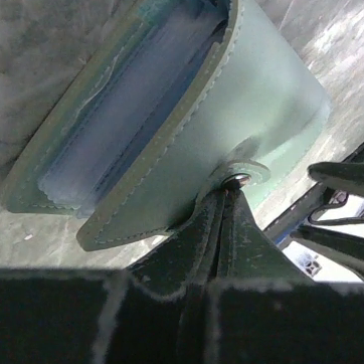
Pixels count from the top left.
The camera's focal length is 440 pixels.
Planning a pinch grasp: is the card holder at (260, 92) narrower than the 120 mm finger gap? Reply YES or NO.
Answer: YES
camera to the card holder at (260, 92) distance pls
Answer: 5 in
